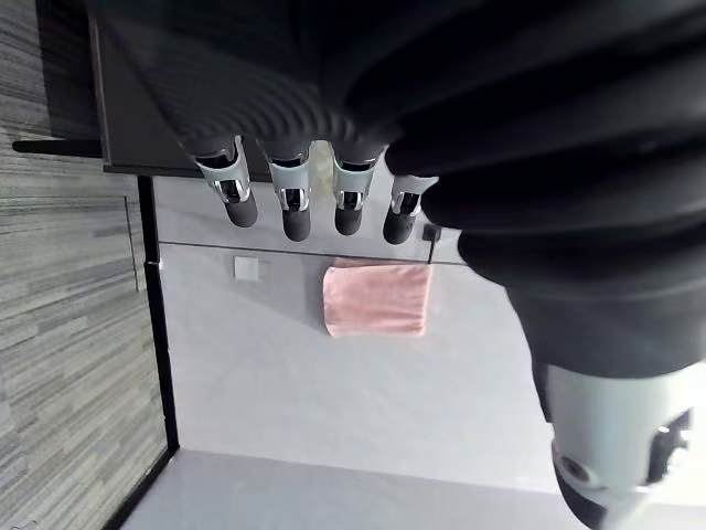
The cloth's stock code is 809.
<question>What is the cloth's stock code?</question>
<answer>It is 809.</answer>
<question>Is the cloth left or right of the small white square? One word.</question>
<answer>Right</answer>
<question>Which one's nearer, pixel (179, 479) or pixel (577, 282)? Tell me briefly.</question>
<answer>It looks like pixel (577, 282) is nearer.</answer>
<question>Can you tell me which is farther away, pixel (311, 342) or pixel (271, 39)? Tell me briefly.</question>
<answer>That's pixel (311, 342).</answer>
<question>How far does the camera sit from the pink cloth at (376, 300)? Tell me briefly.</question>
<answer>1.19 m or so.</answer>
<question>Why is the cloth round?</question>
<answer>The cloth isn't round; it's roughly rectangular.</answer>
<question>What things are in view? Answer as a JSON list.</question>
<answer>["robot hand", "pink cloth", "small white square", "white panel", "grey striped surface"]</answer>
